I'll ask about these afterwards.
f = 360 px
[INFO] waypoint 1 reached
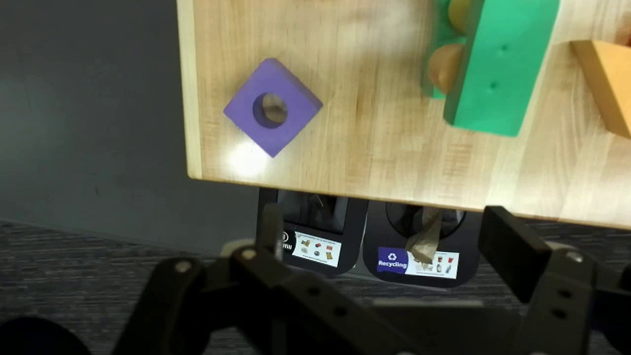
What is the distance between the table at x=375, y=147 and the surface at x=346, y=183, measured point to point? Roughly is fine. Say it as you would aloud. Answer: Six centimetres.
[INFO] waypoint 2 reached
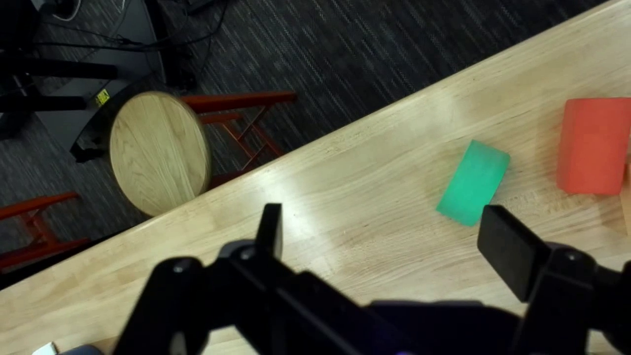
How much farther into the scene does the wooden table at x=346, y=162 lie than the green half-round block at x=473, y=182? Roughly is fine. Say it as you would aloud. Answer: Eight centimetres.
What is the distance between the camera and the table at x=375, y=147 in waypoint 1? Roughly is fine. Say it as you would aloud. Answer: Forty-one centimetres.
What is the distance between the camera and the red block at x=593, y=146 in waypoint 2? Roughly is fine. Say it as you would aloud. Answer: Twenty-nine centimetres.
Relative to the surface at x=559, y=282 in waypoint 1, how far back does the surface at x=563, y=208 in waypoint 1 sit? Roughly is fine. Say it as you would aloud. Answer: Thirty-one centimetres.
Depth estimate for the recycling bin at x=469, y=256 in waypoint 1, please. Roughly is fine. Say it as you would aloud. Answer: Ninety-three centimetres.
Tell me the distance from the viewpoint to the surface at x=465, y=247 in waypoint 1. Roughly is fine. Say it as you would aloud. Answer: Ninety-two centimetres.
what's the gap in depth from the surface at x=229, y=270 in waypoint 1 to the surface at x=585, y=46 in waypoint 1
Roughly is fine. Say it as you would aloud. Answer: Twenty-two centimetres.
